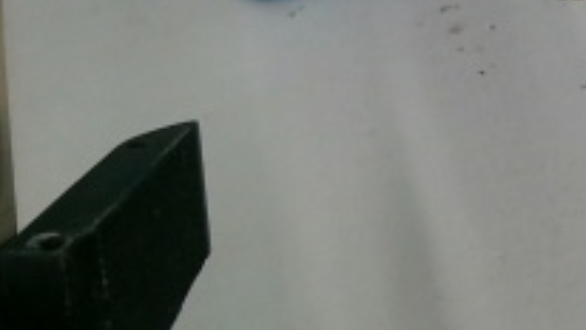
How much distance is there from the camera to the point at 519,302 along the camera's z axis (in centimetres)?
20.9

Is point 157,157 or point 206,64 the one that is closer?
point 157,157

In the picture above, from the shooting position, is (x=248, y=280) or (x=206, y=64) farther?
(x=206, y=64)

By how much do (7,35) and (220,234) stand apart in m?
0.133

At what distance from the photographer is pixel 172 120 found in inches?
10.00

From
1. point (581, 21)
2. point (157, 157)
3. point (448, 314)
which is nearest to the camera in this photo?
point (157, 157)

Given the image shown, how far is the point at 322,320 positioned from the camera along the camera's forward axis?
0.719 feet

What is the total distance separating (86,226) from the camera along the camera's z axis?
7.2cm

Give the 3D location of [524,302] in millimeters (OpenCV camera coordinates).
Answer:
(80, 48, 208)

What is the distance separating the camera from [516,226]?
21.7 cm

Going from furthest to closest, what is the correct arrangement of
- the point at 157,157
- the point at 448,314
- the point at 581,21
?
the point at 581,21 → the point at 448,314 → the point at 157,157

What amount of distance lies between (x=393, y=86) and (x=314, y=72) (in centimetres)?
3.3

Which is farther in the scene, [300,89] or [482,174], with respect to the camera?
[300,89]

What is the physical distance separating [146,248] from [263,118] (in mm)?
167

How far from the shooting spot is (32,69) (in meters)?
0.273

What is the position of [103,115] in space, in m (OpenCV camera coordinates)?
(-0.074, -0.020, 0.260)

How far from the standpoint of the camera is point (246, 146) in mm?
245

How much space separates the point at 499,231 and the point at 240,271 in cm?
9.4

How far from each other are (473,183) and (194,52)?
12.6 cm

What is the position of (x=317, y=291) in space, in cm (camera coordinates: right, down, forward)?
(0.9, 4.4, 22.2)

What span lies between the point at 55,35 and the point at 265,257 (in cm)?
13.5

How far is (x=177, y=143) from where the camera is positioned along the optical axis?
92 mm

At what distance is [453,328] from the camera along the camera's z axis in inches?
8.27
